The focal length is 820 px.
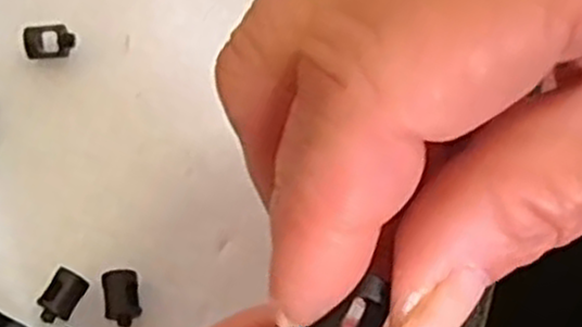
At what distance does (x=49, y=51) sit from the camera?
251 mm

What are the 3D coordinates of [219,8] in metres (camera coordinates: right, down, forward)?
(-0.022, -0.047, 0.257)

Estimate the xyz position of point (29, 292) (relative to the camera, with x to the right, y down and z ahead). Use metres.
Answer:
(-0.071, 0.035, 0.218)

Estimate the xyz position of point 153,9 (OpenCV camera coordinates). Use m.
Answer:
(-0.043, -0.047, 0.259)

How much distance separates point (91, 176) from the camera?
239 millimetres

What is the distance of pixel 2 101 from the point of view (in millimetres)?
248

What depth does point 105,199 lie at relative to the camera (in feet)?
0.775

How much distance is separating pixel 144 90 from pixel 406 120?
0.159 m

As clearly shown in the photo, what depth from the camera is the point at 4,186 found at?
237mm

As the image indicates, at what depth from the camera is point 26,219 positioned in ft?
0.760

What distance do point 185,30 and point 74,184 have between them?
2.28 inches

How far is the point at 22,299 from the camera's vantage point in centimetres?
21.7

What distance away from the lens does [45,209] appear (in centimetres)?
23.4

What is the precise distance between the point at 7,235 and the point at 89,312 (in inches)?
1.40

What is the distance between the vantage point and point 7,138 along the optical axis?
0.244 m
